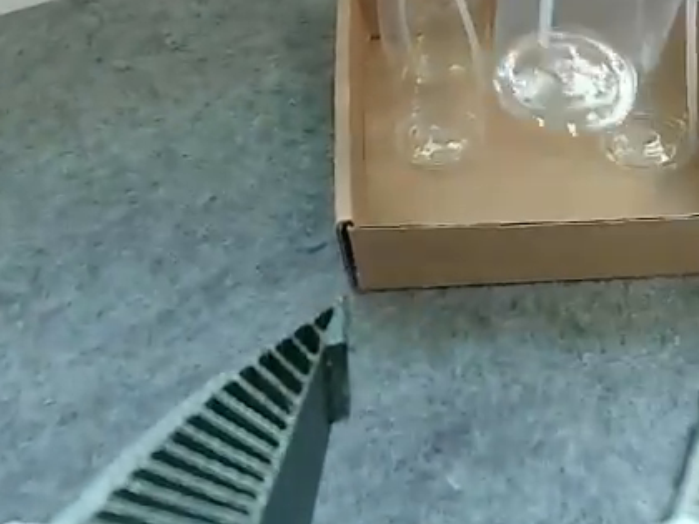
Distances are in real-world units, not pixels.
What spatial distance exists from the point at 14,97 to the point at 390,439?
258 mm

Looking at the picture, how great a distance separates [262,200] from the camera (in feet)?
1.037

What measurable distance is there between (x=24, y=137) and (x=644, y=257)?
10.98 inches

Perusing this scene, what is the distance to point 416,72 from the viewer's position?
11.68 inches

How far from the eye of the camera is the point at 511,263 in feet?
0.870

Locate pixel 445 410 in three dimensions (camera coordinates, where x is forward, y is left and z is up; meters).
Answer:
(0.255, -0.032, -0.049)

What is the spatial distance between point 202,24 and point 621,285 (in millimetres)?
252

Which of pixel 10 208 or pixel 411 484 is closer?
pixel 411 484

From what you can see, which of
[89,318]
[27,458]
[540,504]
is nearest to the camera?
[540,504]

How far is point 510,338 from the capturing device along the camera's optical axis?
10.47 inches

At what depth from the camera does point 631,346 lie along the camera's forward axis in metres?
0.259

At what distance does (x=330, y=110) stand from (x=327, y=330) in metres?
0.234

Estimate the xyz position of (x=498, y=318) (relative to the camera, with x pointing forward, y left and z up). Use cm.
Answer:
(27.1, -5.4, -2.0)

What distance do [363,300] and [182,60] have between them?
174 mm

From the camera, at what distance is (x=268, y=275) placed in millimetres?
294

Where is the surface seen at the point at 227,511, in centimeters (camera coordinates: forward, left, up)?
(9.1, 1.4, -2.9)

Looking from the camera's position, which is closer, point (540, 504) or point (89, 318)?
point (540, 504)

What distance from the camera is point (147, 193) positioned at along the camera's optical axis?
0.326 metres

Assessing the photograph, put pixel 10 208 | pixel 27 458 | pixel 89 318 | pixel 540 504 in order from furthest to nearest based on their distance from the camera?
pixel 10 208 > pixel 89 318 > pixel 27 458 > pixel 540 504

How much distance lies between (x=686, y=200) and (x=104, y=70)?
0.279 m

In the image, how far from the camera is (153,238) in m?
0.311

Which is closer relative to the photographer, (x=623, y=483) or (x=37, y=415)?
(x=623, y=483)

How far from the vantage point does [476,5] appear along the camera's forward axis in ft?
0.871
